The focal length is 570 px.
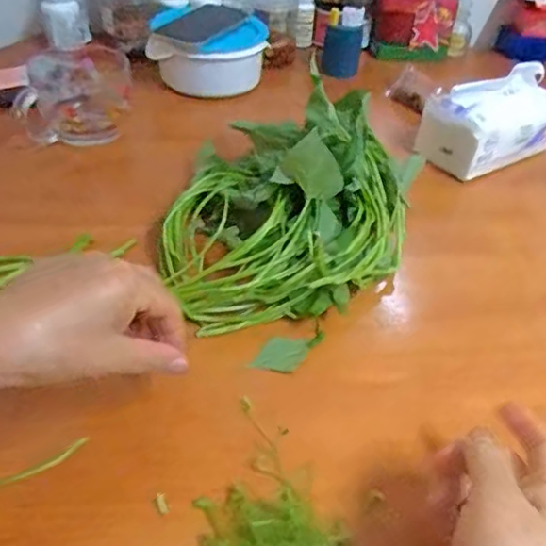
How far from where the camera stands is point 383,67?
990 mm

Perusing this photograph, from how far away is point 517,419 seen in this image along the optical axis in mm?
336

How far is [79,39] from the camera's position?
0.922m

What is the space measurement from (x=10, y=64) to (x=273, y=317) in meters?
0.591

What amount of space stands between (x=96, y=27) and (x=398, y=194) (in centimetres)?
65.2

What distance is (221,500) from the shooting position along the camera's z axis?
352 millimetres

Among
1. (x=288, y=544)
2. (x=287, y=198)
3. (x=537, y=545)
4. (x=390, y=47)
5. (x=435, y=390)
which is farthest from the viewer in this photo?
(x=390, y=47)

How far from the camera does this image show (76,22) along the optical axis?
92.6cm

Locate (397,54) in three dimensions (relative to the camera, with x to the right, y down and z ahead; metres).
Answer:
(0.218, -0.381, 0.980)

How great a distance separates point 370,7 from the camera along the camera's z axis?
98.3 cm

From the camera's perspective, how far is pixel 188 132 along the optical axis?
695 mm

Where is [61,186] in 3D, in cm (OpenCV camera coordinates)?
(-24.3, -10.1, 67.4)

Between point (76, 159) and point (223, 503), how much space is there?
0.462 meters

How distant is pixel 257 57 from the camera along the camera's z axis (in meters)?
0.817

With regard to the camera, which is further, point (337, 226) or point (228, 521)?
point (337, 226)

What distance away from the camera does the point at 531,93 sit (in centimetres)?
66.7

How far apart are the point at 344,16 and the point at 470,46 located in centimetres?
32.0

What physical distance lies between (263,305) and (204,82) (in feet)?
1.484

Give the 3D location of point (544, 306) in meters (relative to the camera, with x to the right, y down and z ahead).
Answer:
(0.243, 0.030, 0.494)

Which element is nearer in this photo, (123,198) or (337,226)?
(337,226)

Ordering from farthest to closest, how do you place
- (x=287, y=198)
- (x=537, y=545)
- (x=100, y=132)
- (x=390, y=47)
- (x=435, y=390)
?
(x=390, y=47), (x=100, y=132), (x=287, y=198), (x=435, y=390), (x=537, y=545)

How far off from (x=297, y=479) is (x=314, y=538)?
4.1 cm

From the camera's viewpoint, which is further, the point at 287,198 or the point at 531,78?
the point at 531,78
